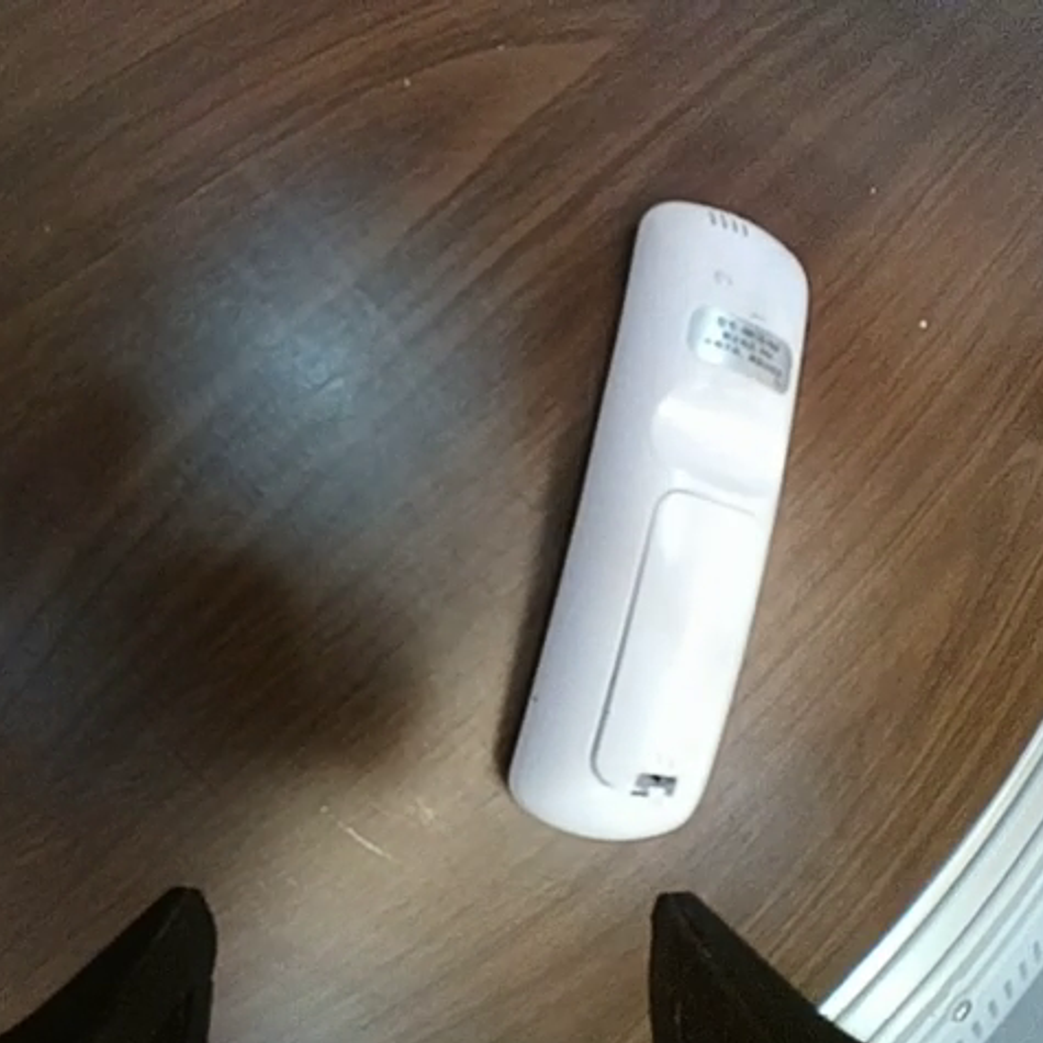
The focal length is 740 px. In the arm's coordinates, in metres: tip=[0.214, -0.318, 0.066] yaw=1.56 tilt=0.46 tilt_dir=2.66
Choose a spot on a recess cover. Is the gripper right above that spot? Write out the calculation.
Recess cover: at (679, 635)
Going straight down, the gripper lands at: (370, 792)
Error right in the image ≈ 0.059 m
Error up in the image ≈ 0.035 m
Image right, in the arm's axes = (cos(yaw), sin(yaw)) = (cos(1.56), sin(1.56)) = (0.011, 1.000)
Image up, in the arm's axes = (-sin(yaw), cos(yaw)) = (-1.000, 0.011)
Move = error right · image right + error up · image up = 0.059 · (0.011, 1.000) + 0.035 · (-1.000, 0.011) = (-0.034, 0.059) m
New position = tip + move = (0.214, -0.318) + (-0.034, 0.059) = (0.180, -0.259) m
Length of the move = √((-0.034)² + 0.059²) = 0.068 m
Lined up (within 0.02 m)? 0.068 ≥ 0.02, so no
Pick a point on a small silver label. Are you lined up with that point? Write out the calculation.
Small silver label: at (741, 350)
Going straight down, the gripper lands at: (370, 792)
Error right in the image ≈ 0.073 m
Error up in the image ≈ 0.093 m
Image right, in the arm's axes = (cos(yaw), sin(yaw)) = (cos(1.56), sin(1.56)) = (0.011, 1.000)
Image up, in the arm's axes = (-sin(yaw), cos(yaw)) = (-1.000, 0.011)
Move = error right · image right + error up · image up = 0.073 · (0.011, 1.000) + 0.093 · (-1.000, 0.011) = (-0.092, 0.074) m
New position = tip + move = (0.214, -0.318) + (-0.092, 0.074) = (0.122, -0.244) m
Length of the move = √((-0.092)² + 0.074²) = 0.118 m
Lined up (within 0.02 m)? 0.118 ≥ 0.02, so no
